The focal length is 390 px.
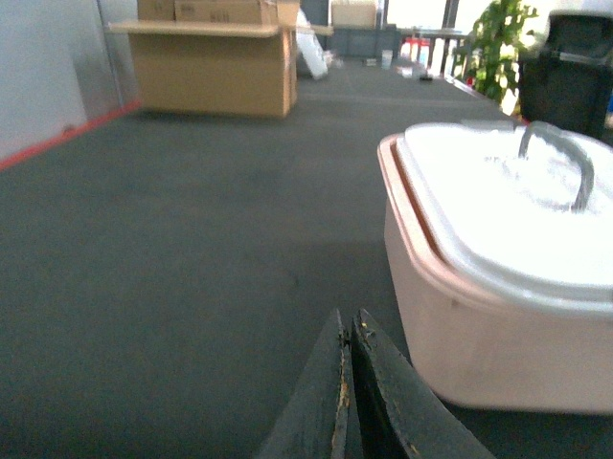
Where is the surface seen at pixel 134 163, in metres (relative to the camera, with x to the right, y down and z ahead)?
(-0.380, -0.156, 0.809)

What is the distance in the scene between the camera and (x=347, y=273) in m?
0.488

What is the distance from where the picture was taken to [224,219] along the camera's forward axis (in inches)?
23.91

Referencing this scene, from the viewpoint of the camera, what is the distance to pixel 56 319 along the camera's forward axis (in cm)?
40.5

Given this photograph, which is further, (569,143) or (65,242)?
(65,242)

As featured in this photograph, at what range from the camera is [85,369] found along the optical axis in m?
0.353

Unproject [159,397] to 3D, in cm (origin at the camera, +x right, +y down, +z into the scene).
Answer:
(-13.5, 13.9, 33.3)

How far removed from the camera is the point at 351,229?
588 mm

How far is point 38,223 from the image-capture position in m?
0.584

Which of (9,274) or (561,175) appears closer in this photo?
(561,175)

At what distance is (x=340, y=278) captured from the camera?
47.8 centimetres

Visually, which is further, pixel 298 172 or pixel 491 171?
pixel 298 172

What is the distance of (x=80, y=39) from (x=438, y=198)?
112.8 cm

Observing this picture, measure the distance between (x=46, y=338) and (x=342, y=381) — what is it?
42.0 cm

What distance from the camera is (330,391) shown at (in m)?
0.071

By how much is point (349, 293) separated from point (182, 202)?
0.356m

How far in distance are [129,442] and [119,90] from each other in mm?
1186

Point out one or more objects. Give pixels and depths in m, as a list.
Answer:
- box (479, 326): 0.255 m
